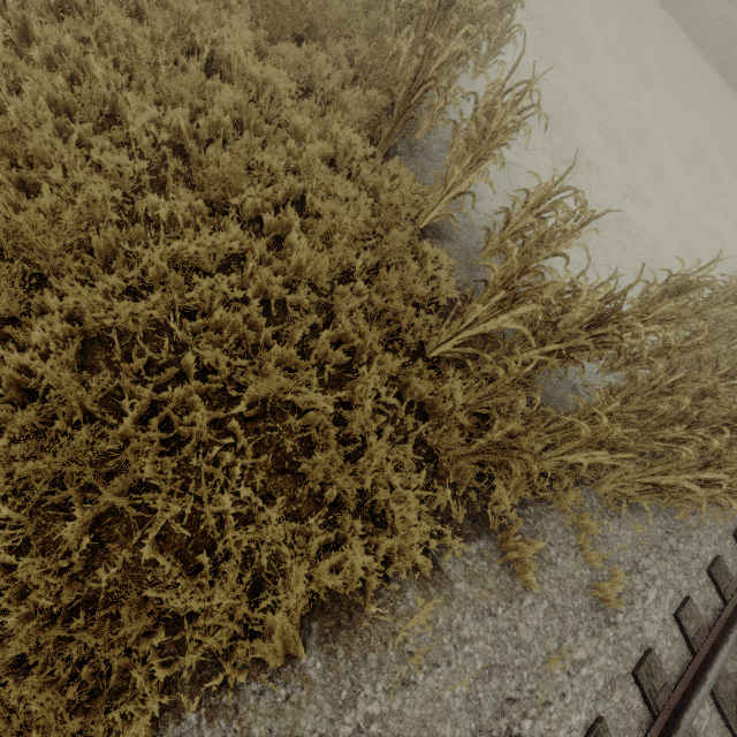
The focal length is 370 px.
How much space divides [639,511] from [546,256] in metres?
3.89

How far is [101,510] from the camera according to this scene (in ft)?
9.15

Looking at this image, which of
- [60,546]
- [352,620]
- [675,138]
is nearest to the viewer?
[60,546]

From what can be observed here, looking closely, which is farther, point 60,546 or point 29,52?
point 29,52

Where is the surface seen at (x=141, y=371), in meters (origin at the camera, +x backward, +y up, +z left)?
(-3.47, -0.03, 2.14)

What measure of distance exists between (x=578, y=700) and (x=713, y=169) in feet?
72.7

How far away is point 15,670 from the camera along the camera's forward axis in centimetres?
244

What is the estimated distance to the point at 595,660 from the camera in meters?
3.67

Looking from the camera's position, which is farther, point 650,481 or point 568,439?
point 568,439

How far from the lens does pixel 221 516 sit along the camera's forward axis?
333 centimetres

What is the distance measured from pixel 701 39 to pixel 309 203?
34899 mm

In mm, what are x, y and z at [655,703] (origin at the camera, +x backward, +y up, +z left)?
(-3670, -3332, -2861)

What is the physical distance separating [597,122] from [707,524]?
1211 cm

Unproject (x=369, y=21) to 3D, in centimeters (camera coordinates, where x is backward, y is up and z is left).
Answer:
(-645, 608, -1)

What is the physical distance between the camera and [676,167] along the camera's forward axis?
13.9m

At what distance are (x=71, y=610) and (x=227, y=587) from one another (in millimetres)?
1119

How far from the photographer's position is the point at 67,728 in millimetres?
2207

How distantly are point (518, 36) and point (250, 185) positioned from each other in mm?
12092

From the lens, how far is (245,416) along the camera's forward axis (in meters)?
3.64

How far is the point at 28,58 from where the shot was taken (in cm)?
404

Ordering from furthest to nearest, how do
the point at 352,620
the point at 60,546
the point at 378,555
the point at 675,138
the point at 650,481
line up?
the point at 675,138 → the point at 650,481 → the point at 378,555 → the point at 352,620 → the point at 60,546

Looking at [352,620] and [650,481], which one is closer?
[352,620]

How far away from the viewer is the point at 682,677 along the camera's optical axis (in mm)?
3920
